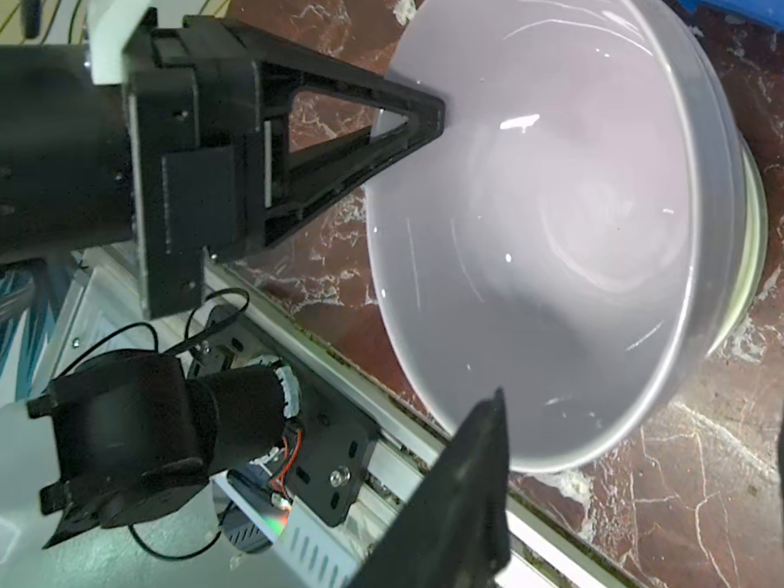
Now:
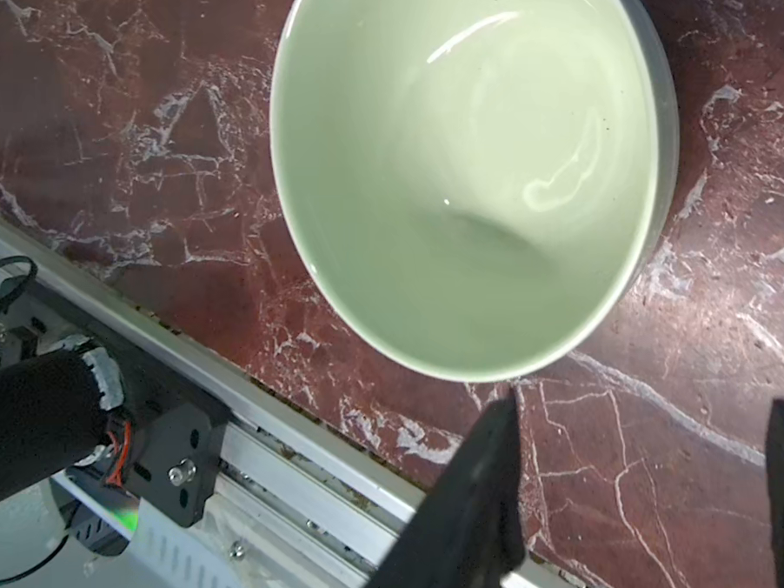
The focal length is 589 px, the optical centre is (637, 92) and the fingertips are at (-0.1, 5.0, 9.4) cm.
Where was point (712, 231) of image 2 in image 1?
[782, 311]
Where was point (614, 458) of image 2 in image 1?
[695, 490]
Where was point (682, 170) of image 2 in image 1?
[763, 264]
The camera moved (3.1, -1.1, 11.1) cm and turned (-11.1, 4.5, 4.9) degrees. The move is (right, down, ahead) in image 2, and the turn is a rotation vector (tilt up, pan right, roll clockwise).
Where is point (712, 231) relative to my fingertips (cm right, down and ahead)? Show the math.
Match in image 1: (782, 311)
Lens distortion: small, but non-square pixels can throw off triangulation
Estimated depth ~ 24.2 cm
Right of the camera ~ 3.1 cm
Down from the camera ~ 5.3 cm
Offset = (right, down, depth) - fingertips = (3.1, 5.3, 24.2) - (-0.1, 5.0, 9.4) = (3.2, 0.3, 14.8) cm
Between the fingers? no
